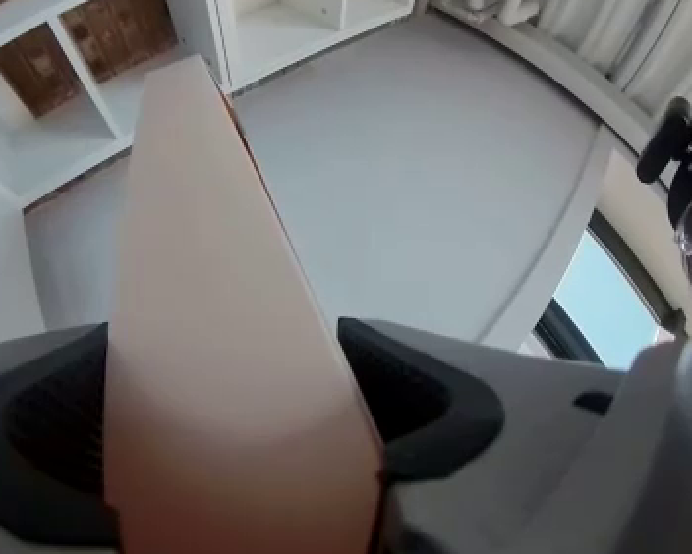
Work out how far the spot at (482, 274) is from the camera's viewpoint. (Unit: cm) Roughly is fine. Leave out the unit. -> 82
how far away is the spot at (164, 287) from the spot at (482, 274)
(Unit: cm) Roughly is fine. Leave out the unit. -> 84
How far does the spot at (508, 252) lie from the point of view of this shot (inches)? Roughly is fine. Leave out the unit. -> 34
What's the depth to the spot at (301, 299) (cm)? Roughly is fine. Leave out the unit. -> 10
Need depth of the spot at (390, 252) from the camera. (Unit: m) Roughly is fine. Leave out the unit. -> 0.79
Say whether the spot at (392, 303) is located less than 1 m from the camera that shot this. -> yes
